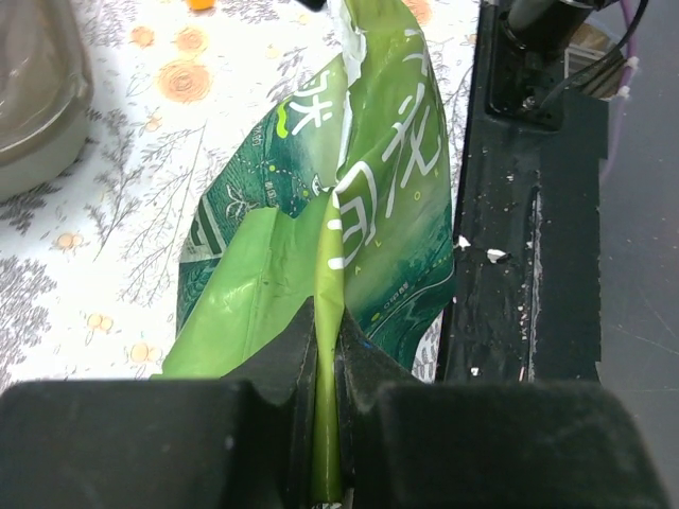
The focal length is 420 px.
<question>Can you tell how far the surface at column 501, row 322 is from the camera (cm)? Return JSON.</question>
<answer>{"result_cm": 30.8}</answer>
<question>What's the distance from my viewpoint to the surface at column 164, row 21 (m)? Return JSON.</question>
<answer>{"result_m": 0.348}</answer>
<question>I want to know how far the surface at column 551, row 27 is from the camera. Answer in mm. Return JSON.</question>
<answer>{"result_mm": 349}</answer>
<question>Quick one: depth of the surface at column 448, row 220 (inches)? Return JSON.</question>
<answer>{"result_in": 7.6}</answer>
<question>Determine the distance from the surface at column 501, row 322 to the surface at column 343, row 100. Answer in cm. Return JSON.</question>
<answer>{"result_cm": 21.0}</answer>
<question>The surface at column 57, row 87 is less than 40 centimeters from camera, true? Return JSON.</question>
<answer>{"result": true}</answer>
